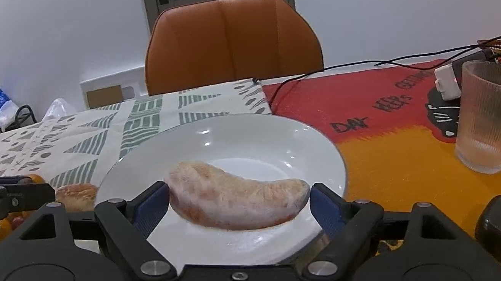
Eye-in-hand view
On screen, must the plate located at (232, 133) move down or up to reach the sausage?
down
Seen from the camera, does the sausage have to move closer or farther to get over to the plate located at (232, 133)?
farther
